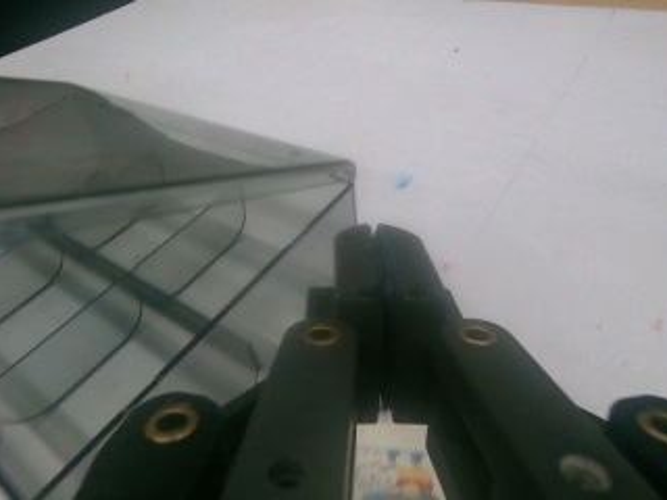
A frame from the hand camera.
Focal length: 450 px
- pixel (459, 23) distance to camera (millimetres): 368
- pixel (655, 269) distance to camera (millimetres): 167
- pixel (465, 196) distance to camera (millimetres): 210
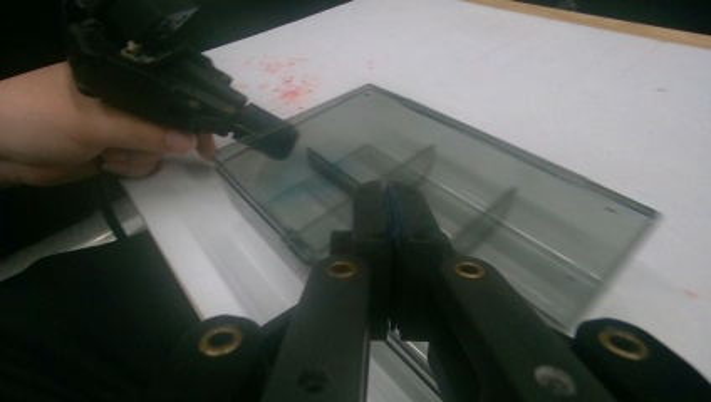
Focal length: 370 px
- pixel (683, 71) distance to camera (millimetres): 329
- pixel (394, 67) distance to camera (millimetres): 381
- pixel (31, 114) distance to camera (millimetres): 209
